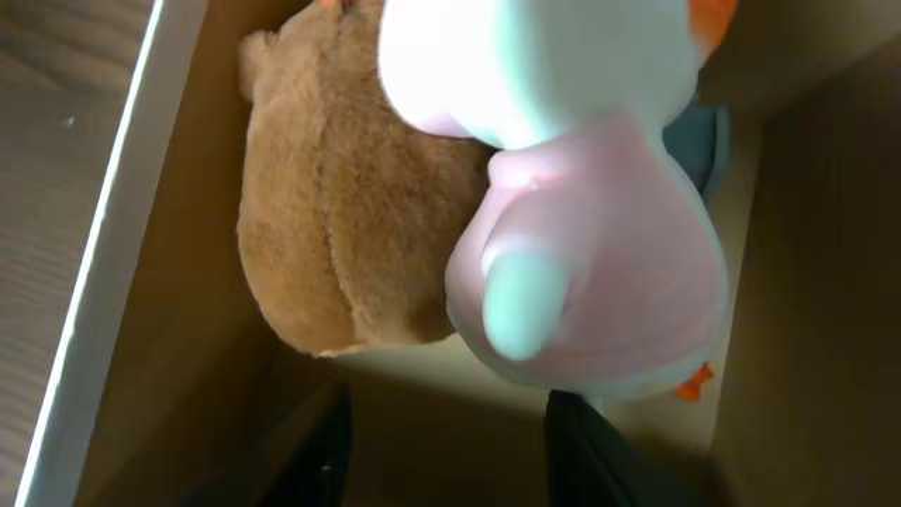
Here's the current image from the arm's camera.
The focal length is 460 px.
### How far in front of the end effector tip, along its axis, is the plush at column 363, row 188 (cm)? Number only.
2.6

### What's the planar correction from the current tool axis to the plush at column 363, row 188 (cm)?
left: 1.8, up: 4.2

